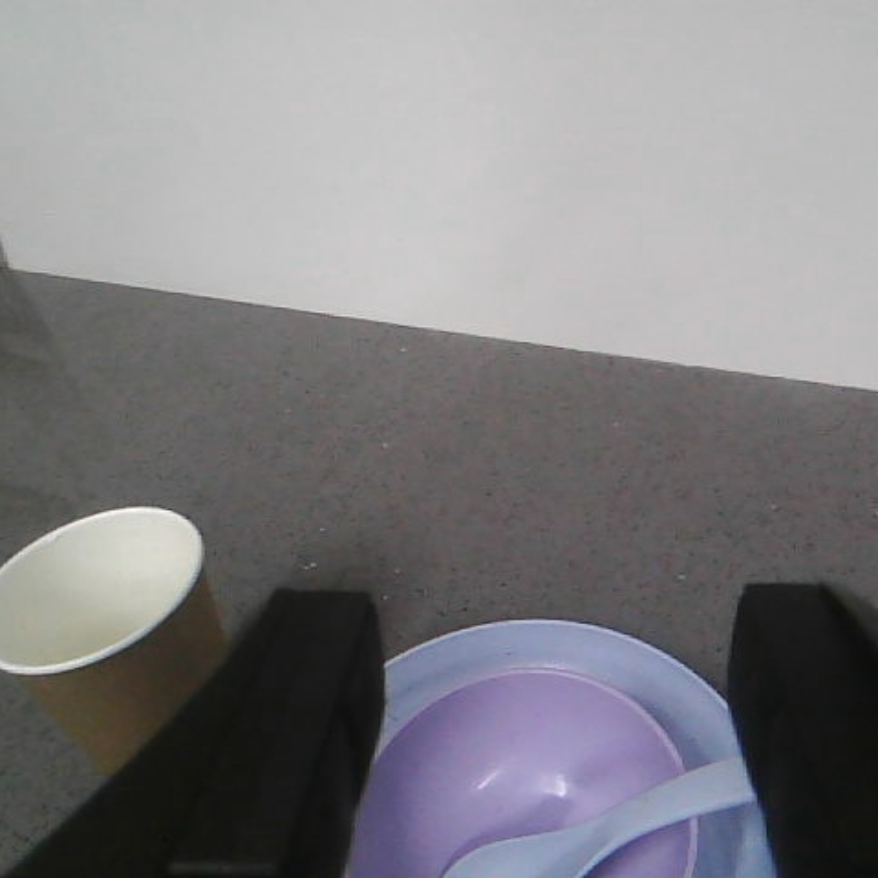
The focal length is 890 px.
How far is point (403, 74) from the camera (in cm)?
64.4
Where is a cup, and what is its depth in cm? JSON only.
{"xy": [101, 613], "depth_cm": 40.9}
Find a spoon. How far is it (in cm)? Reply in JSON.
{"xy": [567, 851], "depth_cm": 35.8}
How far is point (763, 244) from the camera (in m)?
0.611
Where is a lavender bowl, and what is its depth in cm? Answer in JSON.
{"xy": [527, 750], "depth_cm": 40.0}
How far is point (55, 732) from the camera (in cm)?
46.6
